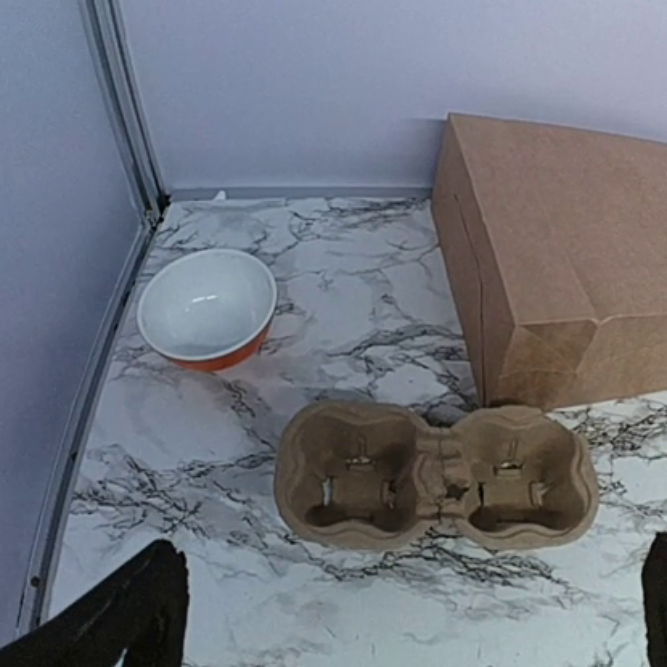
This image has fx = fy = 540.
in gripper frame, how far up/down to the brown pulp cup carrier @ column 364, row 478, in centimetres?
Shift 19.1cm down.
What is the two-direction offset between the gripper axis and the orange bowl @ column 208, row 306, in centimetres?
It's 17.7cm left and 11.2cm down.
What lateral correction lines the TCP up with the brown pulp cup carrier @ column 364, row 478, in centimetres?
Maybe 3.4cm left.
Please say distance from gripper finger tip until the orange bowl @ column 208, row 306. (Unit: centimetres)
My estimate: 40.1cm.
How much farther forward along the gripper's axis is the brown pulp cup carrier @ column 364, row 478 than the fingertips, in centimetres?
22.3cm more.
